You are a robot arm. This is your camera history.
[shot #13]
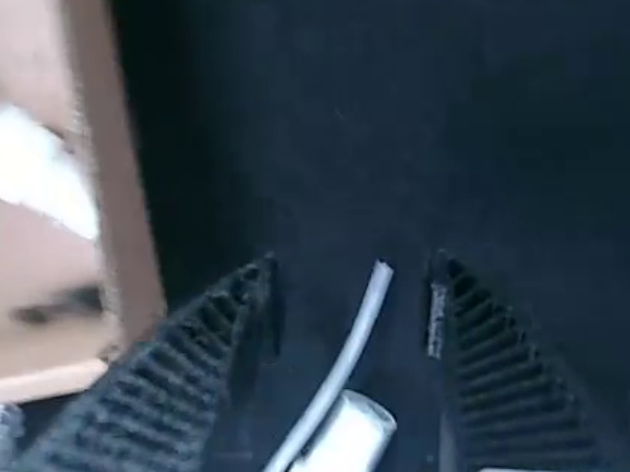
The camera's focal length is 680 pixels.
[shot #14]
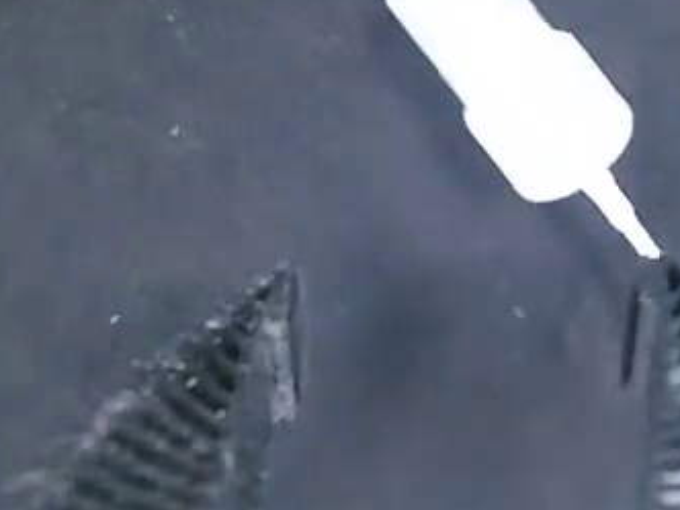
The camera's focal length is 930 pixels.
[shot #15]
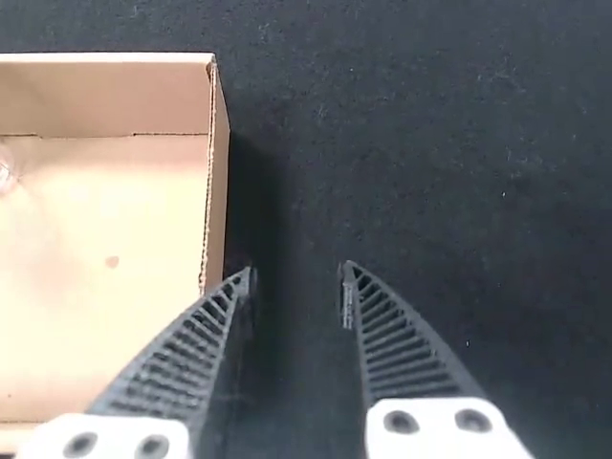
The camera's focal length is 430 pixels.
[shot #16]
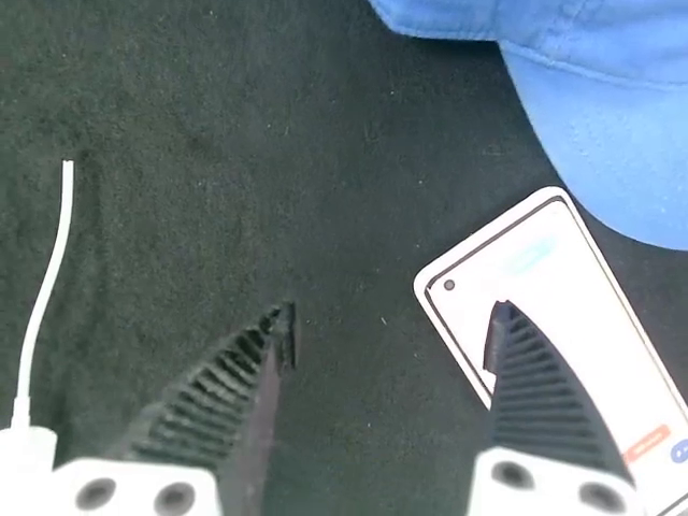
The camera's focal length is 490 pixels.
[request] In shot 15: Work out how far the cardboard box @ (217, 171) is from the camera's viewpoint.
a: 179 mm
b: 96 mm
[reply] a
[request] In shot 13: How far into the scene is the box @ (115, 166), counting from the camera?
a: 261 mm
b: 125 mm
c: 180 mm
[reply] c
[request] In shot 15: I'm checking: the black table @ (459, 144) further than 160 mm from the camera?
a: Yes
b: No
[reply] a
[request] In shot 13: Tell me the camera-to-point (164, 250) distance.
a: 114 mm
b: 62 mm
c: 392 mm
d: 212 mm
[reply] d
